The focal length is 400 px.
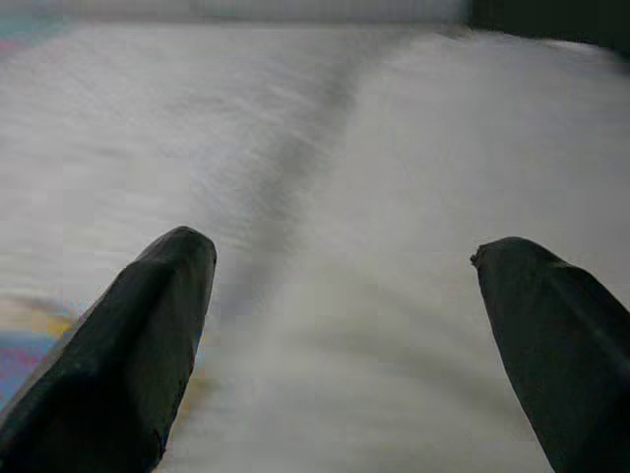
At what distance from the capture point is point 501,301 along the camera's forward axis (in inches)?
3.62

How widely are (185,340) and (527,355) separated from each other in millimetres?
69

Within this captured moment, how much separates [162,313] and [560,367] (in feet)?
0.23

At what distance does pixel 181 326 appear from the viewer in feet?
0.25

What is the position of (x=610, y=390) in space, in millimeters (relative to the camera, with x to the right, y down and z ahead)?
(44, 23, 60)

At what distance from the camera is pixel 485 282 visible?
3.97 inches

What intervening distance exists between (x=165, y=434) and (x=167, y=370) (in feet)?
0.04

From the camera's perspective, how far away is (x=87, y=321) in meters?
0.06

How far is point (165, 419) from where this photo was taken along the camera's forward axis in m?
0.07

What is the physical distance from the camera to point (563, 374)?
69 mm

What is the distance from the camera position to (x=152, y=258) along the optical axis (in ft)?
0.26

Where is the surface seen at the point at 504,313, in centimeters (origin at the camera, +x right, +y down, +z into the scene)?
(4.3, 1.8, 9.0)

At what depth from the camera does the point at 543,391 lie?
2.97 inches

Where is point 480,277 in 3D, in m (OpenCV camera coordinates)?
(0.043, 0.011, 0.105)

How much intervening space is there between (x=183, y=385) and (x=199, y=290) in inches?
0.78

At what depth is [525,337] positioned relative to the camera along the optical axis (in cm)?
8.2
